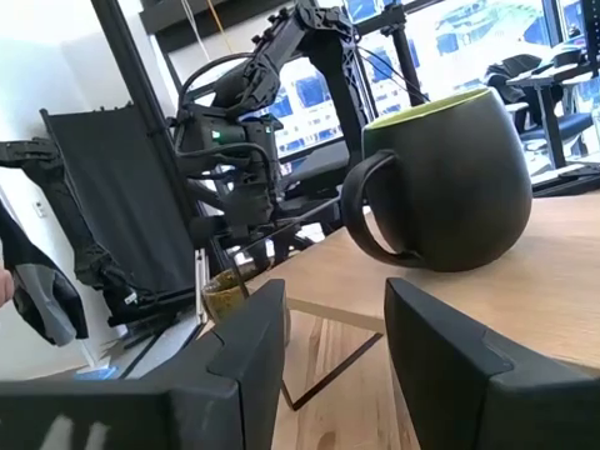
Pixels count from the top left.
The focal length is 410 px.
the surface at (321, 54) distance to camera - 2.3 feet.
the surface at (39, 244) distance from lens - 9.1 feet.
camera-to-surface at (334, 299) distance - 1.0 feet.
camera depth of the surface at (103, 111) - 10.6 feet.
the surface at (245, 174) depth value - 1.5 feet.
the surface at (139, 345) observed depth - 10.7 feet.
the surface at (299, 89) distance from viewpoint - 11.0 feet.
